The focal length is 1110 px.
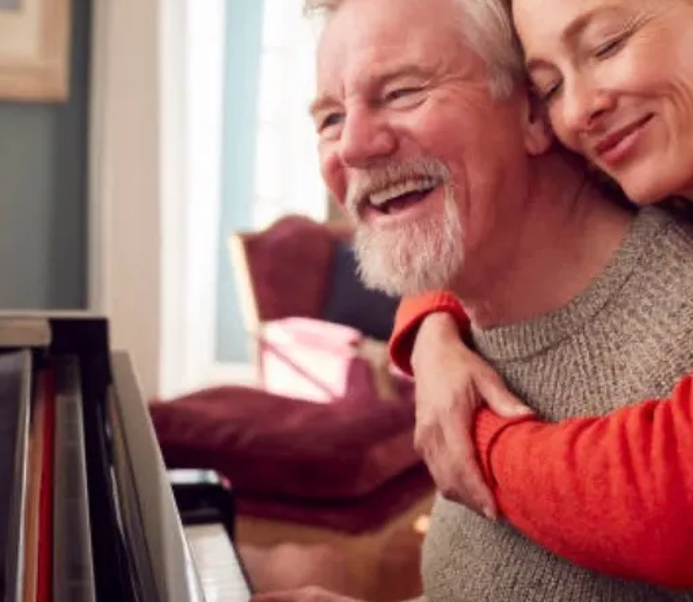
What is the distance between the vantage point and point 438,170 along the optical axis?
107cm

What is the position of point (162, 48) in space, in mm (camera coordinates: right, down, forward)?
(-579, -795, 3484)

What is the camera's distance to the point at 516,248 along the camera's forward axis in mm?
1086

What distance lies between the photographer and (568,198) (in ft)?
3.58

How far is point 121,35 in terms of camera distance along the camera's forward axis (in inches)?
131

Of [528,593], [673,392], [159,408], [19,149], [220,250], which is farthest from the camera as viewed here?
[220,250]

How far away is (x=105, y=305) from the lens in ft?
11.4

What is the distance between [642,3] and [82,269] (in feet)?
9.24

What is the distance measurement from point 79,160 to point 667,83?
2750mm

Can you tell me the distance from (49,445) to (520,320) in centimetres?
50

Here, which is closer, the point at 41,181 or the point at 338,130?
the point at 338,130

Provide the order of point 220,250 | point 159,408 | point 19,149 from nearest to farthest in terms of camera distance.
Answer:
1. point 159,408
2. point 19,149
3. point 220,250

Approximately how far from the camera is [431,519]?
48.3 inches

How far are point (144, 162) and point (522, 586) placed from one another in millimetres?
2659

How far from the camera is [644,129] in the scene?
36.9 inches

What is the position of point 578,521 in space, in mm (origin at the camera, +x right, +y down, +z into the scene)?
(177, 169, 854)

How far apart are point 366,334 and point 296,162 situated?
38.8 inches

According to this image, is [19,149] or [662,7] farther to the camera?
[19,149]

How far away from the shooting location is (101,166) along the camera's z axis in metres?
3.39

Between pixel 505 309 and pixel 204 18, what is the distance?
3.15 m

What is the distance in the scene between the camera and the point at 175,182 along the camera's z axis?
12.5ft

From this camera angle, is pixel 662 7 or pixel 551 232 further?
pixel 551 232

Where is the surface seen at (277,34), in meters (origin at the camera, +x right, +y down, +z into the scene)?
(-0.27, -1.03, 4.30)
